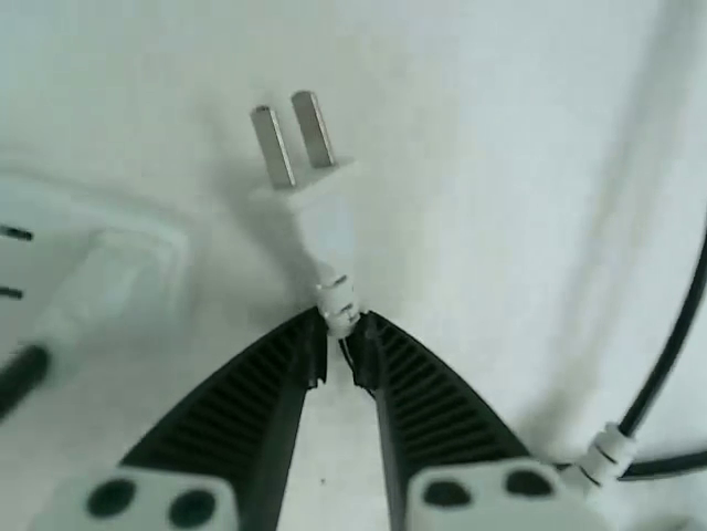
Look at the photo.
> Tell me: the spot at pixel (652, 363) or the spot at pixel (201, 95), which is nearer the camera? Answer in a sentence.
Between the spot at pixel (652, 363) and the spot at pixel (201, 95), the one more in the foreground is the spot at pixel (201, 95).
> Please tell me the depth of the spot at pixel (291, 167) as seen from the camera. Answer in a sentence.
Measured from the camera, the spot at pixel (291, 167) is 11.7 cm away.
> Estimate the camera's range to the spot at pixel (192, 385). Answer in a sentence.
Measured from the camera, the spot at pixel (192, 385) is 13.7 cm away.
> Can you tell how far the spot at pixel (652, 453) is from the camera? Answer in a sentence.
The range from the camera to the spot at pixel (652, 453) is 16.0 cm.
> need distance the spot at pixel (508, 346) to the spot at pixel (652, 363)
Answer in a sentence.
The spot at pixel (652, 363) lies at a distance from the spot at pixel (508, 346) of about 4.7 cm.
